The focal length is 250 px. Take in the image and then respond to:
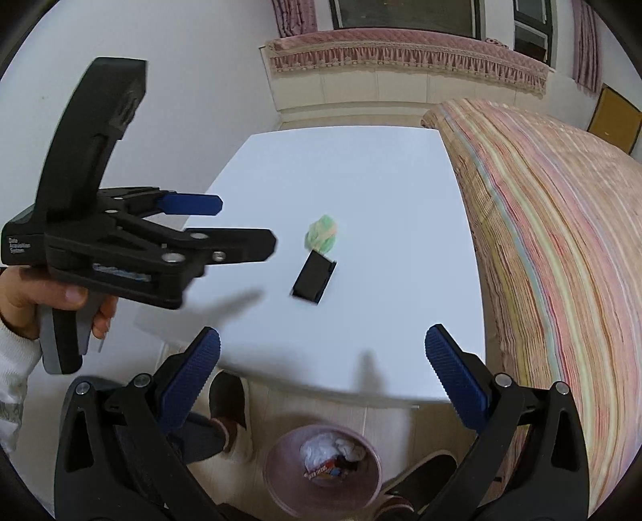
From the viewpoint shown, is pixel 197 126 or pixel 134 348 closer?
pixel 134 348

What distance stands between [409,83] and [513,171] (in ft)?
3.991

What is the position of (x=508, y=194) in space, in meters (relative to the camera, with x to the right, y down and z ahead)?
(0.373, -0.131, 0.373)

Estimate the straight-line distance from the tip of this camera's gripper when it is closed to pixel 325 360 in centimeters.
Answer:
5.6

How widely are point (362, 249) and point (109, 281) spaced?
196mm

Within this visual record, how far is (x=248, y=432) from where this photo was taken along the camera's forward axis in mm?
510

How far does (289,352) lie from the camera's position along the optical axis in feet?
0.588

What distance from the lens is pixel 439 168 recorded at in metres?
0.277

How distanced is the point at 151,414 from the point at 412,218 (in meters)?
0.250

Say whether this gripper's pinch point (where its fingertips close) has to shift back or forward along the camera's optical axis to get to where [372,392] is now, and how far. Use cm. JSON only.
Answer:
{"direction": "forward", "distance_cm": 2.3}

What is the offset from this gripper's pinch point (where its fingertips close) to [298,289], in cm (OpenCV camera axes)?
(-1.9, -1.4, 6.3)

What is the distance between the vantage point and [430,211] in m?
0.237

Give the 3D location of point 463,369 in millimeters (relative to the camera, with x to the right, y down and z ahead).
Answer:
(51, 39, 72)

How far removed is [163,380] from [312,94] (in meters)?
1.723

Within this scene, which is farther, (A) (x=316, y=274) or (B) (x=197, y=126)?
(B) (x=197, y=126)

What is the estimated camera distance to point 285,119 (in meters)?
1.549

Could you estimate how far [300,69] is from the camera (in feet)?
3.915

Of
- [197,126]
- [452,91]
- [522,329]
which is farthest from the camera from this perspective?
[452,91]

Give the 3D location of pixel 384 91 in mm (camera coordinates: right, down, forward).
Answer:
(405, -1084, 1274)

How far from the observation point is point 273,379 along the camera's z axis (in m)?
0.172

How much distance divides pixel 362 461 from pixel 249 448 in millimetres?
291

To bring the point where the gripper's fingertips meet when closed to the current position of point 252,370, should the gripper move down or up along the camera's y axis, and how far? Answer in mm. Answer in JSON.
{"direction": "down", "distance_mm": 50}

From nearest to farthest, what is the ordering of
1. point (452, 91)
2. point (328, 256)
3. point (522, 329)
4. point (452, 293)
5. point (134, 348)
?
point (452, 293)
point (328, 256)
point (522, 329)
point (134, 348)
point (452, 91)

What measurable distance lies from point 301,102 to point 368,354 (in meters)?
1.700

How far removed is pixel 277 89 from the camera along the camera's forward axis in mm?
1338

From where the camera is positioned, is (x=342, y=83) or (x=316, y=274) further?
(x=342, y=83)

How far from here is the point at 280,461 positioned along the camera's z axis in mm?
368
